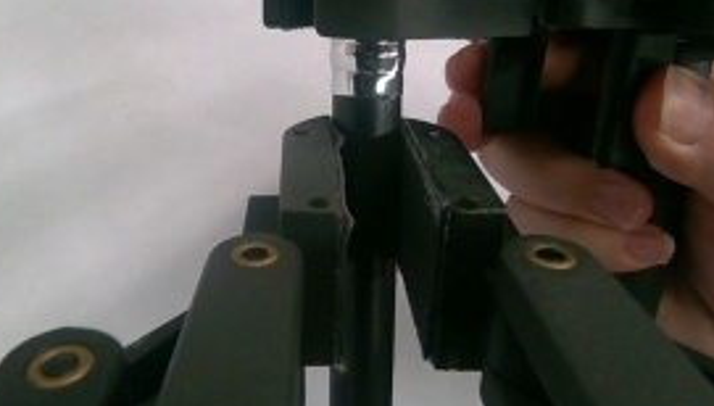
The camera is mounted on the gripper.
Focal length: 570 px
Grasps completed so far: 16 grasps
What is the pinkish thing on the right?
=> a person's hand
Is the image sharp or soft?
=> Soft
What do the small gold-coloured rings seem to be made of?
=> brass or similar metal
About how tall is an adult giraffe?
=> An adult giraffe is about 4.3 to 5.5 metres tall.
Which of the two, the spot seen at (364, 241) or the spot at pixel (301, 238), is further from the camera?
=> the spot seen at (364, 241)
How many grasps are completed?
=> 16 grasps
